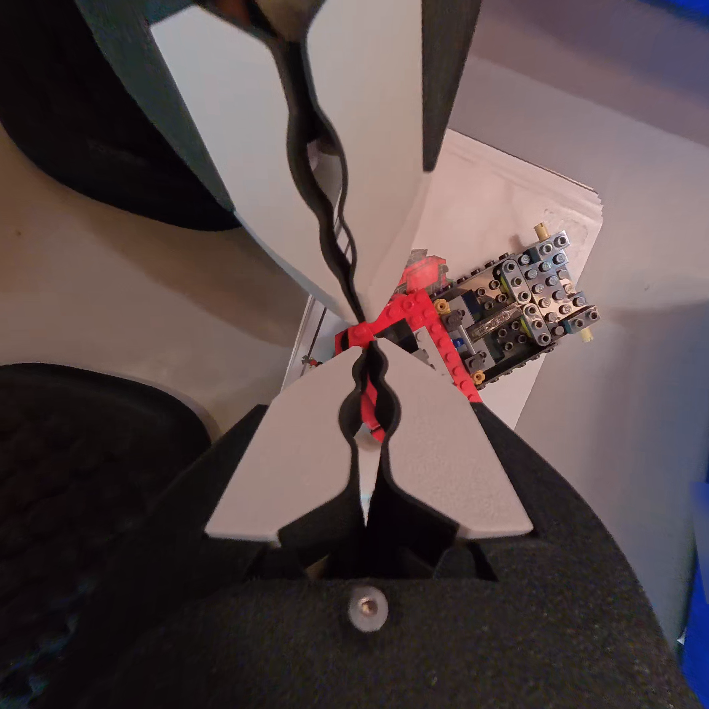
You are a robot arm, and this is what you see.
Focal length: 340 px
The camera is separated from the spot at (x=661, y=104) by 177 millimeters.
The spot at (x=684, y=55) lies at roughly 177 millimeters from the camera.
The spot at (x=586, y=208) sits 179 millimeters from the camera.
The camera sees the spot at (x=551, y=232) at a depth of 178 millimeters.
